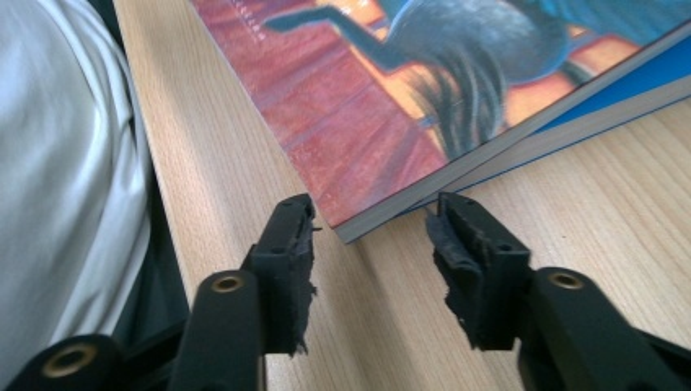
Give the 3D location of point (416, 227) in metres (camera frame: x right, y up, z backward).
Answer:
(0.029, -0.013, -0.144)

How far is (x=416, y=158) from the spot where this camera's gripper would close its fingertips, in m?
0.02

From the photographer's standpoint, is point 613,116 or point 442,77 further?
point 613,116

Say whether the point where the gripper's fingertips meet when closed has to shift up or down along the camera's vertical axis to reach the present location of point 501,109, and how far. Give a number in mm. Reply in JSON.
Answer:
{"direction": "up", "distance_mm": 32}

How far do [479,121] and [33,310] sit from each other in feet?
0.66

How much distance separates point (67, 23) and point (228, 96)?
13.2 centimetres

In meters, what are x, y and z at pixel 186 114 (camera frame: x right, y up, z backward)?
(-0.074, 0.038, -0.165)

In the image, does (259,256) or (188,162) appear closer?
(259,256)

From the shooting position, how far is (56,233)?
0.543 ft

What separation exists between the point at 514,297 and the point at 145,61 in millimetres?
192

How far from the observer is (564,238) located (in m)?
0.14

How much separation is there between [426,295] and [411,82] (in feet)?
0.26

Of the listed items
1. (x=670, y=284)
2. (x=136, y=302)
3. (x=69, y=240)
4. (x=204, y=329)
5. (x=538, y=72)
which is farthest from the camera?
(x=136, y=302)

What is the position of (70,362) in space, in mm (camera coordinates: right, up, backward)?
(-42, -26, -54)

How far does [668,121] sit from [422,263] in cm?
13.2

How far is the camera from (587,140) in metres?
0.16

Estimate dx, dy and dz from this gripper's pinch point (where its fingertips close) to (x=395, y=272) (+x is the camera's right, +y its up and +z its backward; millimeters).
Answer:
(11, -24, -26)

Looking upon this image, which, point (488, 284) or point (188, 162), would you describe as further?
point (188, 162)

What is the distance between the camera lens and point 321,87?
0.358 ft

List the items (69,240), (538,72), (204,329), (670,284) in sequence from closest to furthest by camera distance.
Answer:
(204,329) < (538,72) < (670,284) < (69,240)

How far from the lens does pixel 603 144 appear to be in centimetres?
15.6

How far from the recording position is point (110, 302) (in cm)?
18.8

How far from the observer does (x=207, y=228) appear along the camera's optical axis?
146 millimetres

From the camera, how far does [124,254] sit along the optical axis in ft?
0.62

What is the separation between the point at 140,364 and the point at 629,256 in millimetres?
167

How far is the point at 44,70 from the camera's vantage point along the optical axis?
0.18m

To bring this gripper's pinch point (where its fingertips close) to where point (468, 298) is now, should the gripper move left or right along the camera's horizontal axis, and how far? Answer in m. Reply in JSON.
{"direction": "right", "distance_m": 0.019}
